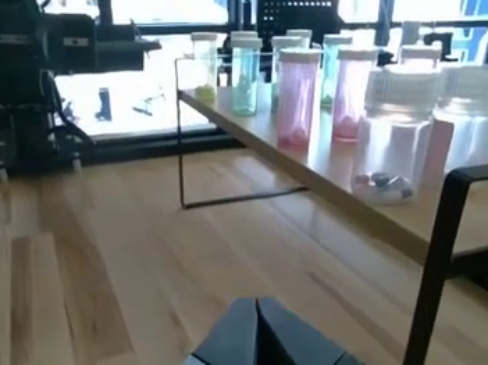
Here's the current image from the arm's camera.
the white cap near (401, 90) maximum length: 0.030 metres
